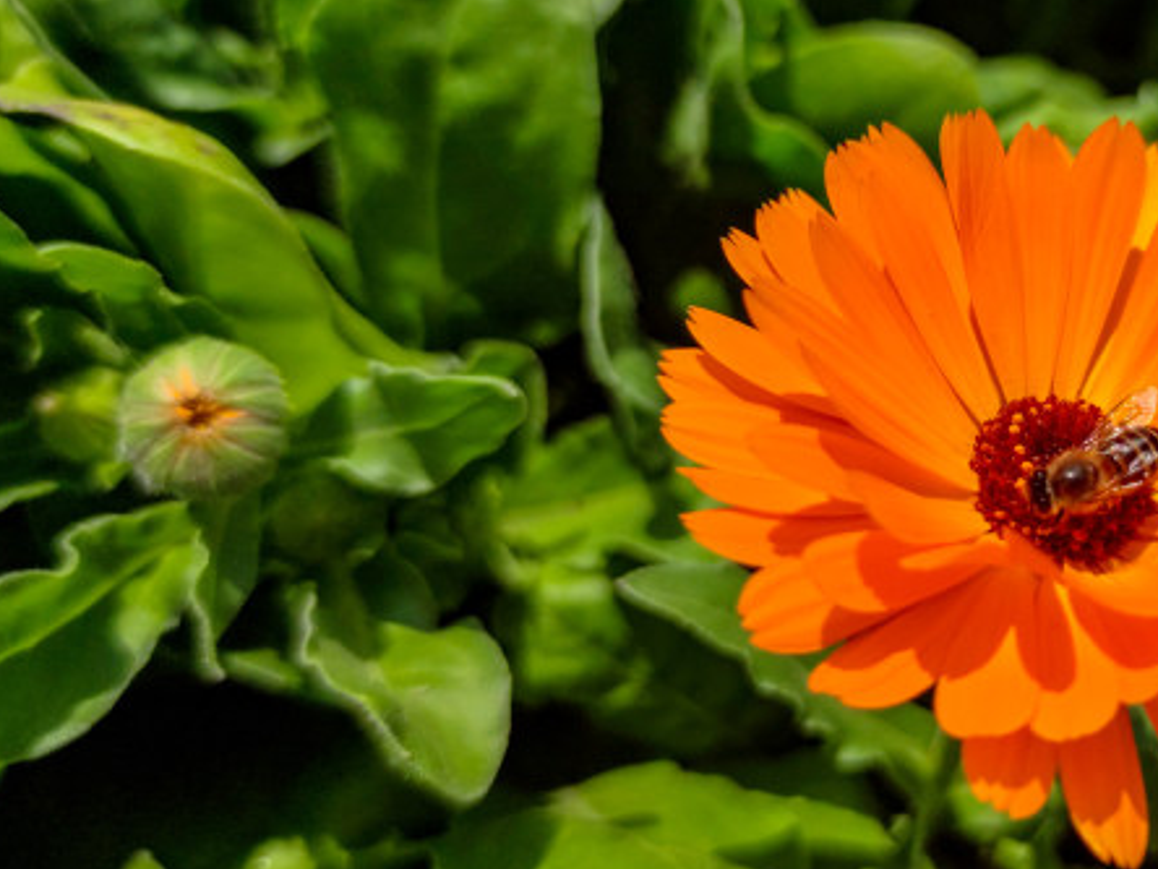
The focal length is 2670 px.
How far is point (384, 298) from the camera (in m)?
0.26
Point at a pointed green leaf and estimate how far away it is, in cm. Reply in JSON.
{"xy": [50, 640], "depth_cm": 21.7}
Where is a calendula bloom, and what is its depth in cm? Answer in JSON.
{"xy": [1054, 476], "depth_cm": 21.5}
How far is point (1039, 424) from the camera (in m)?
0.23
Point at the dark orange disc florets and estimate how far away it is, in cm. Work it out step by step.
Position in the image: (1031, 455)
Edges: (992, 416), (1117, 557)
Size in pixels = sqrt((1117 - 992)^2 + (557 - 416)^2) = 188 px
True size: about 1.6 cm
Depth = focal length * true size / size in pixels = 2670 * 1.6 / 188 = 22.7 cm
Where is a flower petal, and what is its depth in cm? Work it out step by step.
Position in the image: (916, 251)
Edges: (864, 139), (989, 413)
Size in pixels = sqrt((989 - 864)^2 + (413 - 139)^2) = 301 px
True size: about 2.4 cm
Depth = focal length * true size / size in pixels = 2670 * 2.4 / 301 = 21.3 cm
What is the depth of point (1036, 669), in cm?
19.8
